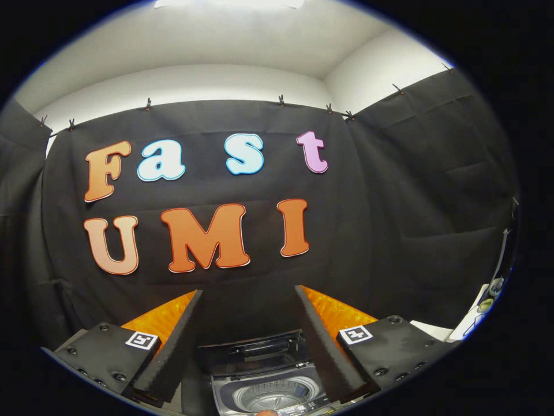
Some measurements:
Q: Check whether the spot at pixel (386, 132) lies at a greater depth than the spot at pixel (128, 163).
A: Yes.
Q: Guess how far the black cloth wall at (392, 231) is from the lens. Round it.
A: Close to 1.10 metres.
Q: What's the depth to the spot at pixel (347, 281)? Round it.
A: Looks like 1.02 metres.
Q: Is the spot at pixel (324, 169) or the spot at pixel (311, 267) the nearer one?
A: That's the spot at pixel (311, 267).
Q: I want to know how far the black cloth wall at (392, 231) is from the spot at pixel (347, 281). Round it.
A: I'd say 0.50 metres.
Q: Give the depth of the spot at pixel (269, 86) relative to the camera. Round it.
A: Approximately 1.42 metres.
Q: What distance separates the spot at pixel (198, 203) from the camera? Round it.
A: I'd estimate 0.76 metres.
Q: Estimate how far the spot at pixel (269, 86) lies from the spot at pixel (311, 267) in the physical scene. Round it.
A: I get 1.78 metres.
